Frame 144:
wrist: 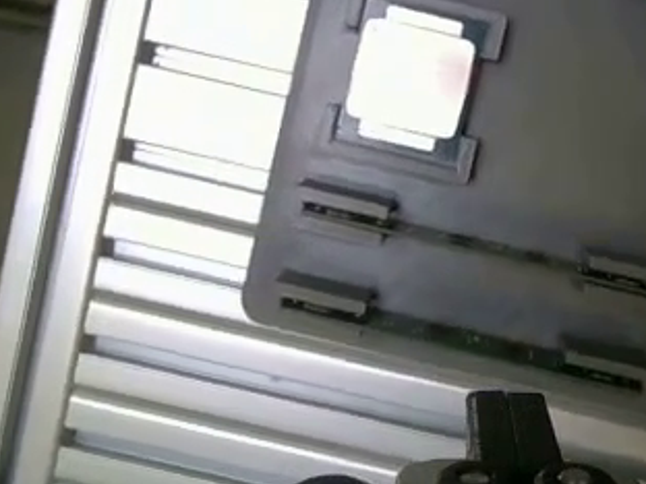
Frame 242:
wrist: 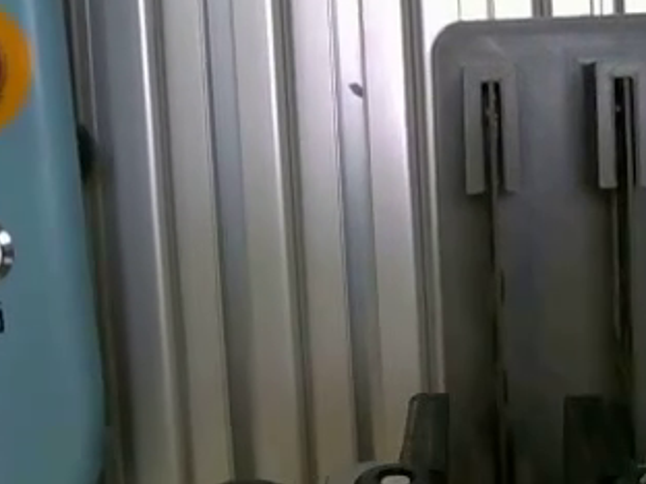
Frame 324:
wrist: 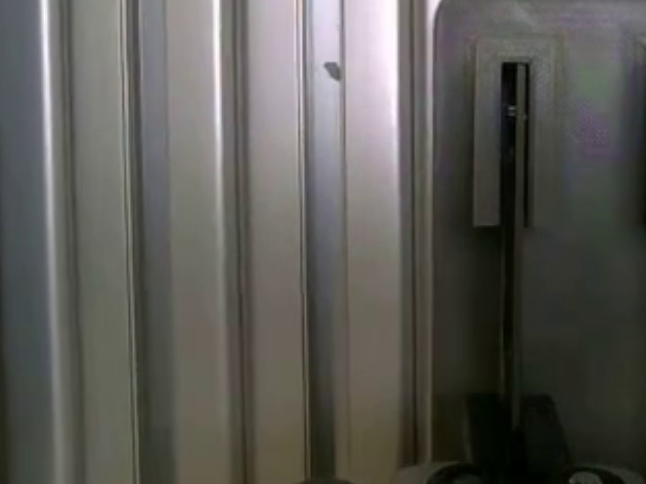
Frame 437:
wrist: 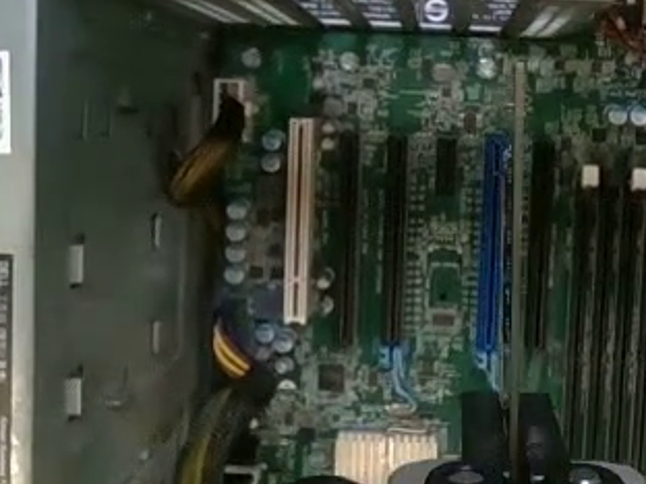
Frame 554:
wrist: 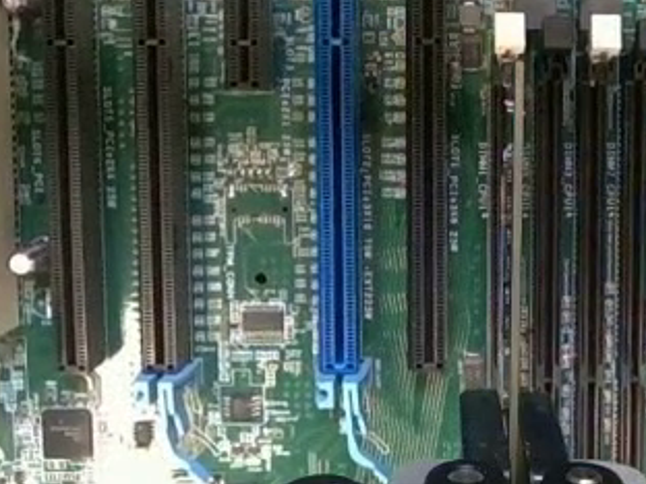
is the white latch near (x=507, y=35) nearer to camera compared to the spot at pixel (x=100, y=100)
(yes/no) Yes
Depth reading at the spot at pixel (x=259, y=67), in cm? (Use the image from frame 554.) 18.4 centimeters
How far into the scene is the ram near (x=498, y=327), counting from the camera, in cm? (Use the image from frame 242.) 24.2 centimeters
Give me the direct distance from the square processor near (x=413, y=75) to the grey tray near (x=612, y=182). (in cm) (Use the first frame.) 8.7 centimeters
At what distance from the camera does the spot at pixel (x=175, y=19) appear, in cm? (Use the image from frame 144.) 32.6 centimeters
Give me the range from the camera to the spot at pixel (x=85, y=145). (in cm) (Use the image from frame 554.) 19.4 centimeters
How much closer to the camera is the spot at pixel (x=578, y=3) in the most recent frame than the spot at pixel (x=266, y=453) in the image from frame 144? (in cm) 16.5 centimeters
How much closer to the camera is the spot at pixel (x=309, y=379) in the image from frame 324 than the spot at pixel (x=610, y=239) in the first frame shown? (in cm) 11.0 centimeters
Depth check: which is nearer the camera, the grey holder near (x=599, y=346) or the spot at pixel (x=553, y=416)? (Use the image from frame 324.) The spot at pixel (x=553, y=416)
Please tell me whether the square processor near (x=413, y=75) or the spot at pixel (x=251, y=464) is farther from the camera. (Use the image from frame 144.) The spot at pixel (x=251, y=464)
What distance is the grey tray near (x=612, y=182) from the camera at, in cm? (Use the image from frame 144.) 30.0 centimeters
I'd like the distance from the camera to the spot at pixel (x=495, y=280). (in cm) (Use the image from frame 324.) 17.3 centimeters
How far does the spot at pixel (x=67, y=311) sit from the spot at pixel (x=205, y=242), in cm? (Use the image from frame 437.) 11.9 centimeters
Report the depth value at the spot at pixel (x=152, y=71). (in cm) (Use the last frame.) 18.4 centimeters
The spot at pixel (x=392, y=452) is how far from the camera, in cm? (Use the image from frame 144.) 33.6 centimeters
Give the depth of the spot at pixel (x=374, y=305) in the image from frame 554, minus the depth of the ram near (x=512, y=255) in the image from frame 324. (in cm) 3.3 centimeters
